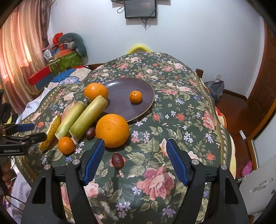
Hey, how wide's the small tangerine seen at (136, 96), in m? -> Approx. 0.033 m
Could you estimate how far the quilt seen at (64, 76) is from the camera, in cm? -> Approx. 85.0 cm
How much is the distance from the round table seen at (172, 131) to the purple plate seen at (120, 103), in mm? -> Approx. 152 mm
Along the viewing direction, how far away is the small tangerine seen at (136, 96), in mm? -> Approx. 262 mm
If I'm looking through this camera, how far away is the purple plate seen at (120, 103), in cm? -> Approx. 28.7 cm
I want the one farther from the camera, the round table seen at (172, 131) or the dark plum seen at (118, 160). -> The round table
